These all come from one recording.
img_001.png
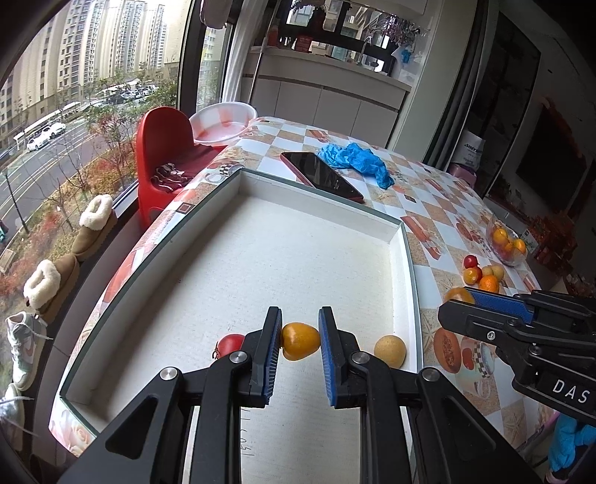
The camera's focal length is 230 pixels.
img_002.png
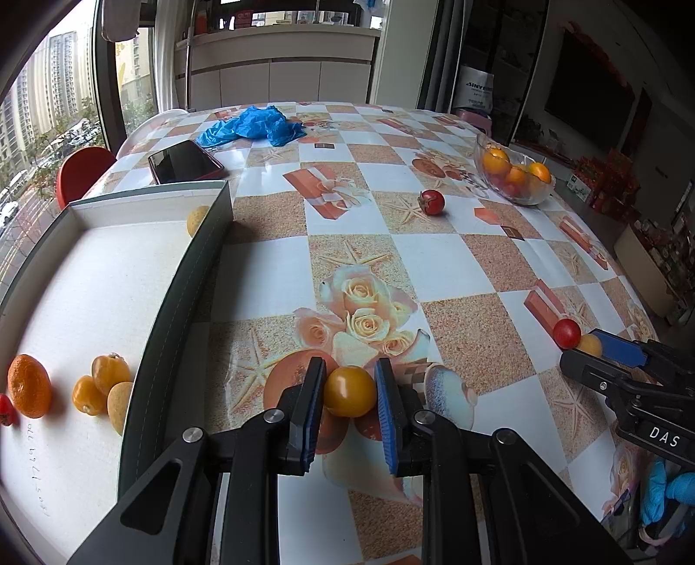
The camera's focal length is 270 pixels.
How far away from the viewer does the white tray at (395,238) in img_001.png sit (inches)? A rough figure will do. It's 10 inches away.
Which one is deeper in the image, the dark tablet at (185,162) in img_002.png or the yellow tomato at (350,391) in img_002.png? The dark tablet.
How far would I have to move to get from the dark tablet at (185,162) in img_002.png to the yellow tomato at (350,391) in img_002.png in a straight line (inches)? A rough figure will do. About 12 inches.
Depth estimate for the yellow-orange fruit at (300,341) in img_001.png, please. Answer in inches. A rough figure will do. Maybe 4 inches.
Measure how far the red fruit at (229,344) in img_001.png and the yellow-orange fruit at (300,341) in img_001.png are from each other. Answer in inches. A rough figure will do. I'd say 2 inches.
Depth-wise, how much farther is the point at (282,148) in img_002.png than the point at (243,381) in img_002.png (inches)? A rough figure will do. Approximately 7 inches.
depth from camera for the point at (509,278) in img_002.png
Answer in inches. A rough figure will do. The camera is 7 inches from the point at (509,278) in img_002.png.
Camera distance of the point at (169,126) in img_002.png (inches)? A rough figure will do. About 15 inches.
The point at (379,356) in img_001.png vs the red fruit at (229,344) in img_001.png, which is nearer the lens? The red fruit at (229,344) in img_001.png is closer to the camera.
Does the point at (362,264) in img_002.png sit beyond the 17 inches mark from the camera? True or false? False.
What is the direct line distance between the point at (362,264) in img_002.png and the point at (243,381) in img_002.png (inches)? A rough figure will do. I get 4 inches.
